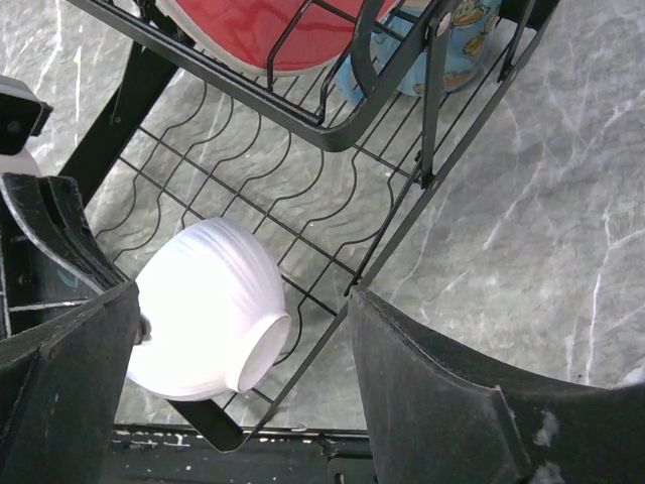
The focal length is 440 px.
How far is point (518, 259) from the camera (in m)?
0.336
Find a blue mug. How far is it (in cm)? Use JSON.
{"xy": [468, 41], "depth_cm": 29.0}
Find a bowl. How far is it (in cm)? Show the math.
Pixel: (206, 304)
Edge pixels: (204, 401), (220, 218)
Span in pixels = sqrt((220 - 204)^2 + (401 - 218)^2) = 184 px
Real span ≈ 10.6 cm
Distance from the camera = focal length * real span / span in pixels = 440 * 10.6 / 184 = 25.3 cm
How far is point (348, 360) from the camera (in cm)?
36.6
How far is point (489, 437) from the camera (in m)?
0.058
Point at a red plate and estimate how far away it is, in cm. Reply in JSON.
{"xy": [267, 24], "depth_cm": 13.5}
